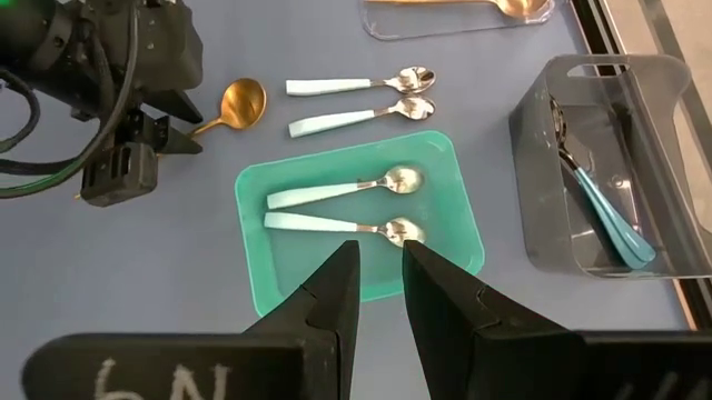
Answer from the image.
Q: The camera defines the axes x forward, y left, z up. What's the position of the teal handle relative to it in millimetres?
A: [346, -274, -53]
